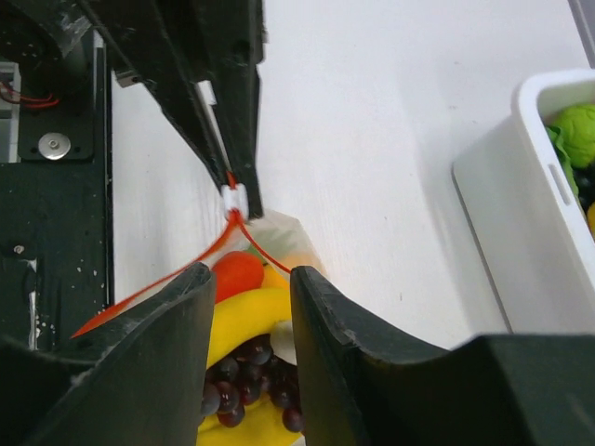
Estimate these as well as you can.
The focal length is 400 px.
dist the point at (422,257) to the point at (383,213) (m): 0.069
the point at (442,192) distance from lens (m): 0.514
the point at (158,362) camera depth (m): 0.066
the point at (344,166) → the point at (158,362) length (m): 0.433
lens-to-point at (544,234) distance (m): 0.405
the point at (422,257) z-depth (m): 0.483
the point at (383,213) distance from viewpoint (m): 0.482
